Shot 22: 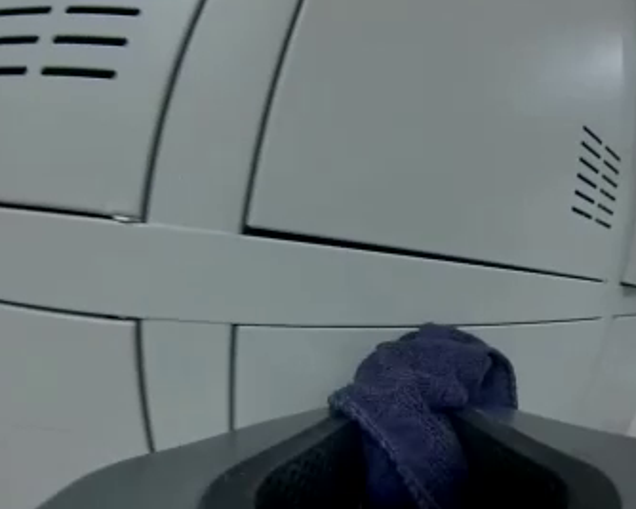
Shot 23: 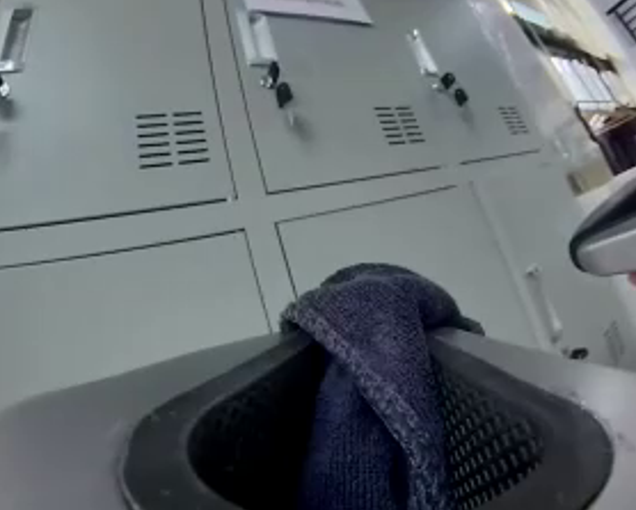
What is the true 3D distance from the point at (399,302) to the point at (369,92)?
16.0 inches
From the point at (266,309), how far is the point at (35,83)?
12.8 inches
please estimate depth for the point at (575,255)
7.4 inches
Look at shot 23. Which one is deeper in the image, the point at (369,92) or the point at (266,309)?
the point at (369,92)
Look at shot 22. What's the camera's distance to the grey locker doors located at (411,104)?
4.0 inches
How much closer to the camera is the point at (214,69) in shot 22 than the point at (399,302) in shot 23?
0.8 inches
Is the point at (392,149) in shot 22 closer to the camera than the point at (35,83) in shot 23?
yes
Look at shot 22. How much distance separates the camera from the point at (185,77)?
3.3 inches
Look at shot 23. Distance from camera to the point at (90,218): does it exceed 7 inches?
yes
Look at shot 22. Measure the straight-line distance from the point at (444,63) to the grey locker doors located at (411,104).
1.0 inches
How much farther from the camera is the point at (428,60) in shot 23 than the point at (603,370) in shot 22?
12.6 inches
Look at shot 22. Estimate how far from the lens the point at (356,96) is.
3.8 inches
